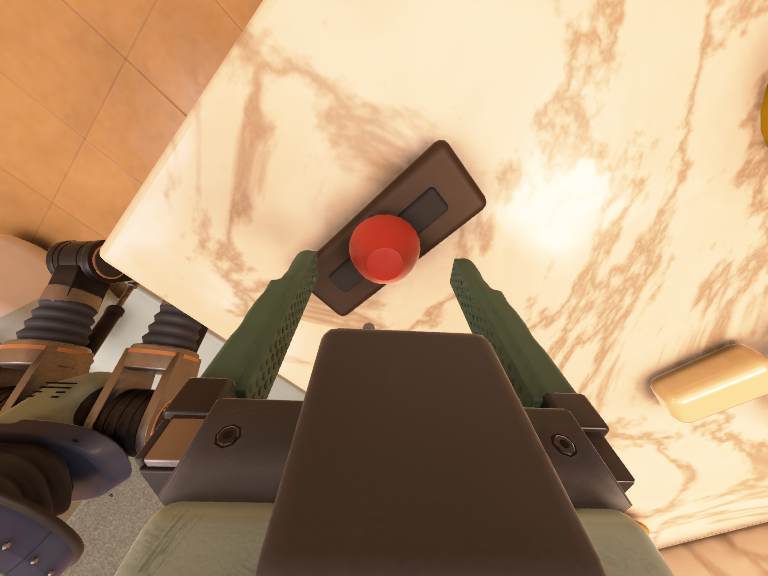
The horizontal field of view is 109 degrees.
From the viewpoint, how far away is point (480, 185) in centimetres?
17.7

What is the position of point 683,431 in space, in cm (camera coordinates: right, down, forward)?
(33.9, 16.3, 31.3)

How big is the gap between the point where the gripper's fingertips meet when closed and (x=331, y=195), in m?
0.06

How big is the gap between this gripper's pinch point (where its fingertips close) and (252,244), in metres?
0.10

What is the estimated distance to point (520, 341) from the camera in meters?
0.10

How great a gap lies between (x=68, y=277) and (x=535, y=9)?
3.186 feet

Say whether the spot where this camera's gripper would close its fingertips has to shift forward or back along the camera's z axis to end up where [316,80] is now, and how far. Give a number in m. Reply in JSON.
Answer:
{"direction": "back", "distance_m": 0.019}

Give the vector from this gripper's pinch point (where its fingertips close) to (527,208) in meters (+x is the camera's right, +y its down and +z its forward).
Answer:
(0.095, -0.040, 0.016)

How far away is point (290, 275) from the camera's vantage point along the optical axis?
13.3 cm

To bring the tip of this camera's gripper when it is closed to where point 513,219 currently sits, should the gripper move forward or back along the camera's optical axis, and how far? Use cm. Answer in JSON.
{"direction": "forward", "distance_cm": 2.0}

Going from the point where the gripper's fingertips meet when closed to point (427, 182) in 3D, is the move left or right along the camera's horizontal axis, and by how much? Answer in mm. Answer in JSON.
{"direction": "right", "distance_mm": 24}

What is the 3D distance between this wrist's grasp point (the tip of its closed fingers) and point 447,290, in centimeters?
7.0

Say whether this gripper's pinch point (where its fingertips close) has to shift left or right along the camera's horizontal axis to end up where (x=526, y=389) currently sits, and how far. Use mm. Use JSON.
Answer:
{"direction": "right", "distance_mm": 42}

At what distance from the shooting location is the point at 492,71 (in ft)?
0.48

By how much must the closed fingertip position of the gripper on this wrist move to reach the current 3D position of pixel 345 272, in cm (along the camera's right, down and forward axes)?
(-2.7, 0.2, 1.6)

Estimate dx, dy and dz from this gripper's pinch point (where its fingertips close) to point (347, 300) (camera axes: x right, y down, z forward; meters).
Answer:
(-0.027, 0.022, 0.031)

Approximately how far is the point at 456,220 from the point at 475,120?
0.06 metres

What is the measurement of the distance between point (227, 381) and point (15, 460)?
2.183ft

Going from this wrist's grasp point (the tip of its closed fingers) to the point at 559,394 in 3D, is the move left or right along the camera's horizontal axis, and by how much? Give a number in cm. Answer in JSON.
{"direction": "right", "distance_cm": 4.9}

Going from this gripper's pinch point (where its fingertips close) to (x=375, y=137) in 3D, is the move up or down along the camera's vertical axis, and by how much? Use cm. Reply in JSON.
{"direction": "up", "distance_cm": 7.6}
